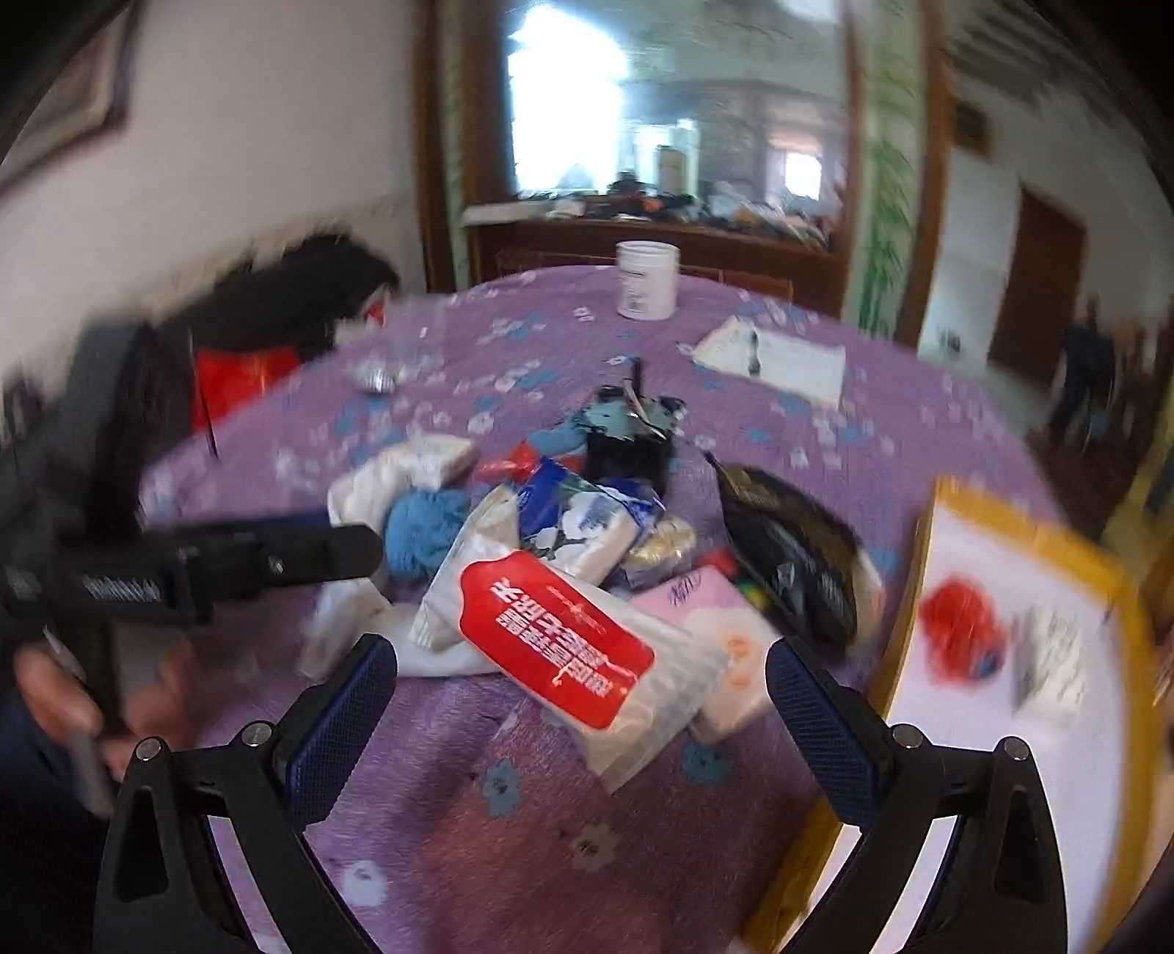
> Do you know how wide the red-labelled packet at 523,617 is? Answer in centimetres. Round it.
4 centimetres
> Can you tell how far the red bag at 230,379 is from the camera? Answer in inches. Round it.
30 inches
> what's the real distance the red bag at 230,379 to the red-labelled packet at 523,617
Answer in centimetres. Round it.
103 centimetres
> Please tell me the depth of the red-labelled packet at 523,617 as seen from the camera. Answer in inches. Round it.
6 inches
